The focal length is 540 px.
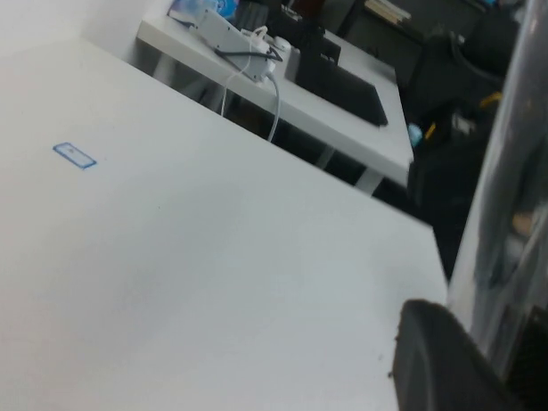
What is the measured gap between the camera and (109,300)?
0.36 meters

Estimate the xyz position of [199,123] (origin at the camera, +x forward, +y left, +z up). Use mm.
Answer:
(635, 88, 96)

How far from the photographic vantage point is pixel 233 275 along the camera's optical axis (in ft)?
1.48

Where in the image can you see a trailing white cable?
(277, 110)

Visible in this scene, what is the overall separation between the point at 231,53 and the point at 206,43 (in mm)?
58

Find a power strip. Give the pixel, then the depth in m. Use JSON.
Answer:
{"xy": [218, 24], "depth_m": 0.883}

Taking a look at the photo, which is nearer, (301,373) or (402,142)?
(301,373)

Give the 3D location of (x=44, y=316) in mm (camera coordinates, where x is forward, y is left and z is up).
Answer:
(327, 138, -66)

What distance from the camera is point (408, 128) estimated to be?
1.35 meters

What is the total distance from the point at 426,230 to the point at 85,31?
1.651 feet

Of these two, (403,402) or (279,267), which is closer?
(403,402)

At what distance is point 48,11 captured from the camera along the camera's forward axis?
0.57 meters

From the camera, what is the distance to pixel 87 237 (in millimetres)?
398

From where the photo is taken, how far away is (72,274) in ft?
1.19

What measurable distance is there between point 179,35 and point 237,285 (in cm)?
56.0

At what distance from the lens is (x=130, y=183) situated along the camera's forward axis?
0.48 metres

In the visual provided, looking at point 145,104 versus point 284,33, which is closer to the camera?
point 145,104

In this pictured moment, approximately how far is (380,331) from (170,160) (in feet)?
0.85

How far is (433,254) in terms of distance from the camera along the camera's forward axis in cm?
67.9
